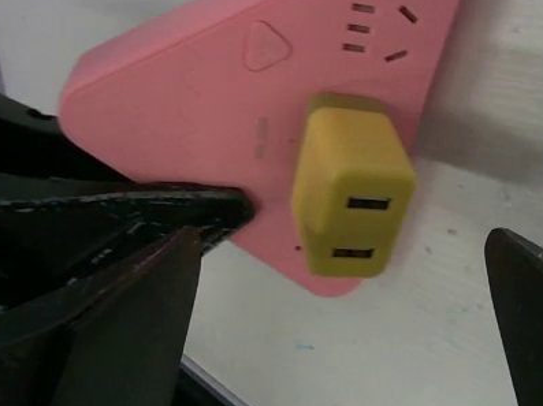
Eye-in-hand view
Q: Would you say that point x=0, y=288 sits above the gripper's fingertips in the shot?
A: nope
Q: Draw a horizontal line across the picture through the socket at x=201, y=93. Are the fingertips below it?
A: yep
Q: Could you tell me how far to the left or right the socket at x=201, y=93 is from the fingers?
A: left 4.4 cm
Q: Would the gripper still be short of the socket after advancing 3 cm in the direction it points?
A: yep
